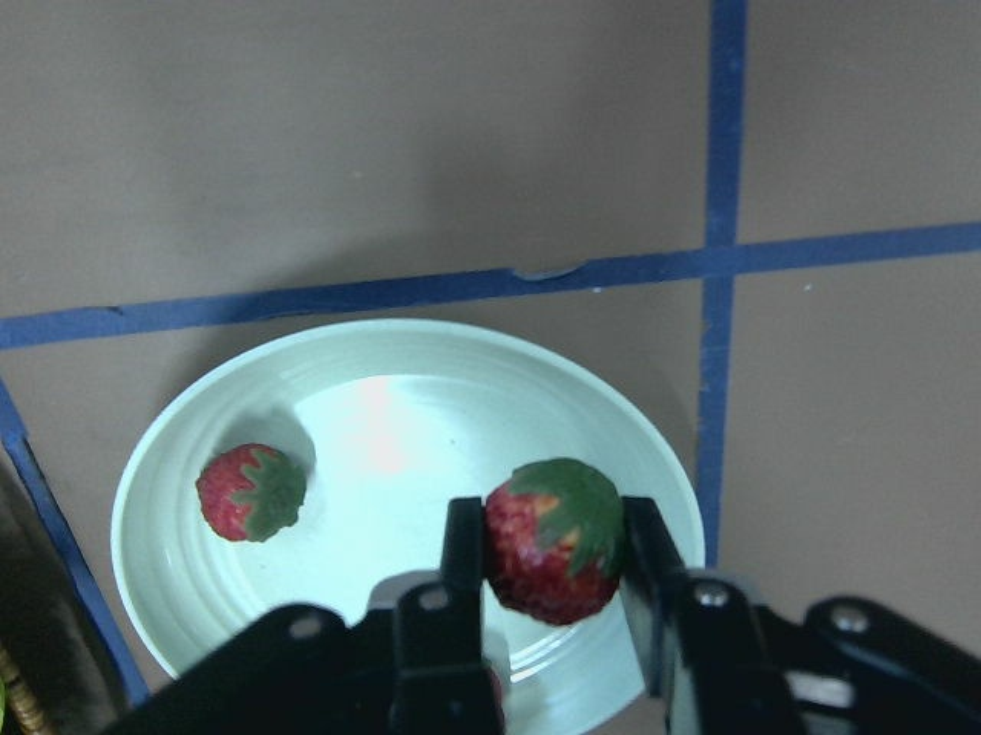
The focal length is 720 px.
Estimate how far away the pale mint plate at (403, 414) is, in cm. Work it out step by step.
Real size ≈ 17.1 cm
Edge pixels: (112, 530), (644, 417)
Size in pixels = √((644 − 112)² + (530 − 417)²) = 544 px
Distance from the camera = focal length × real size ÷ size in pixels = 720 × 17.1 ÷ 544 = 22.6 cm
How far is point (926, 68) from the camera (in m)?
0.20
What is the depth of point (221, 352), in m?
0.23
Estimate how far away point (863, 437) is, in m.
0.26
